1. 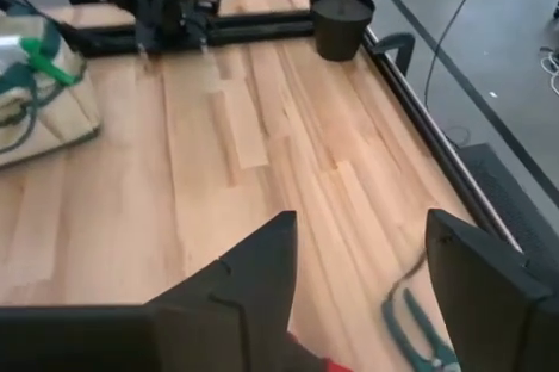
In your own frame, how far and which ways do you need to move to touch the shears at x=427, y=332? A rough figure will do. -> 10 cm right, 28 cm down, 24 cm forward.
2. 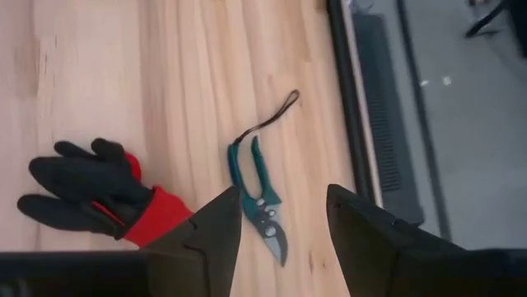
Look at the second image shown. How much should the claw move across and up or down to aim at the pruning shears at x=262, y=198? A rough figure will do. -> 1 cm left, 12 cm down.
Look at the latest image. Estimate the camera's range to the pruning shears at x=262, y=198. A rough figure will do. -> 34 cm.
